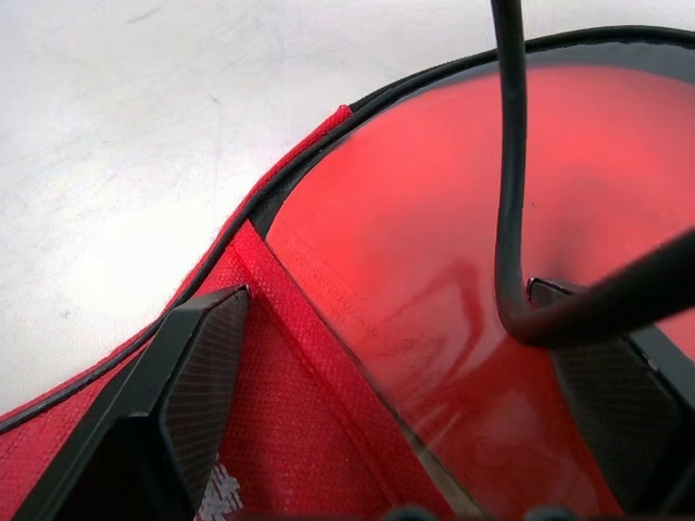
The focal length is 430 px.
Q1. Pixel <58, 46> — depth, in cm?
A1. 17.9

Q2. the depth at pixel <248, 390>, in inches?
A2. 3.7

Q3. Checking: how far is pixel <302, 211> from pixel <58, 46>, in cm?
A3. 15.0

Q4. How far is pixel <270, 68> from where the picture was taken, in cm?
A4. 15.9

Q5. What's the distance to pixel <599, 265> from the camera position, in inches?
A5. 3.7

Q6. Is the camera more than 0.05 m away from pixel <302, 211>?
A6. yes

